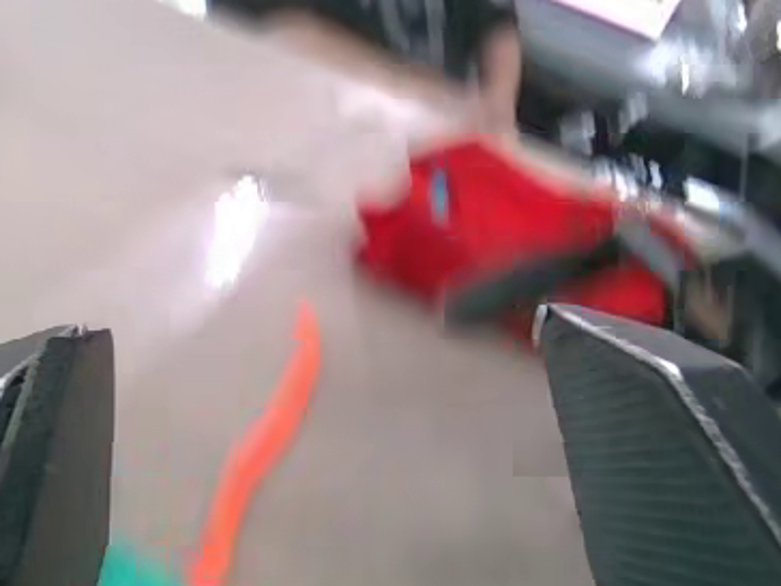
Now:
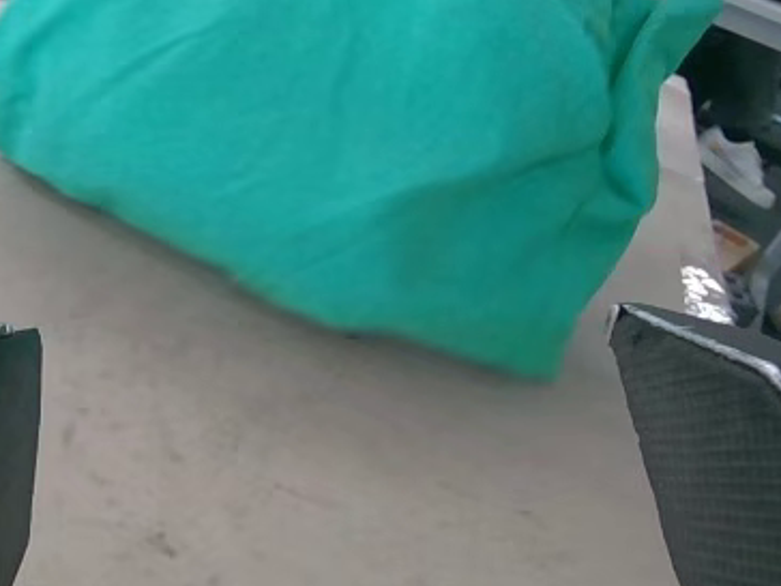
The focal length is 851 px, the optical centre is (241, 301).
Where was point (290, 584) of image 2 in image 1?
out of view
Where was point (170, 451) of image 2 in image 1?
out of view
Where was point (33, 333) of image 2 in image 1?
on the gripper
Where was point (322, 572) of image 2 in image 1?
out of view
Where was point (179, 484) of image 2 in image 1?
out of view
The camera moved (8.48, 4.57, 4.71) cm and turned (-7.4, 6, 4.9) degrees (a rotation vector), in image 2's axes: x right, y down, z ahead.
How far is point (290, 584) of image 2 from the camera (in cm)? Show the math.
Match in image 1: out of view, so can't triangulate
Depth by eye: about 21.6 cm
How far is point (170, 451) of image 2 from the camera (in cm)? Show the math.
Match in image 1: out of view, so can't triangulate
Depth by eye: about 24.2 cm
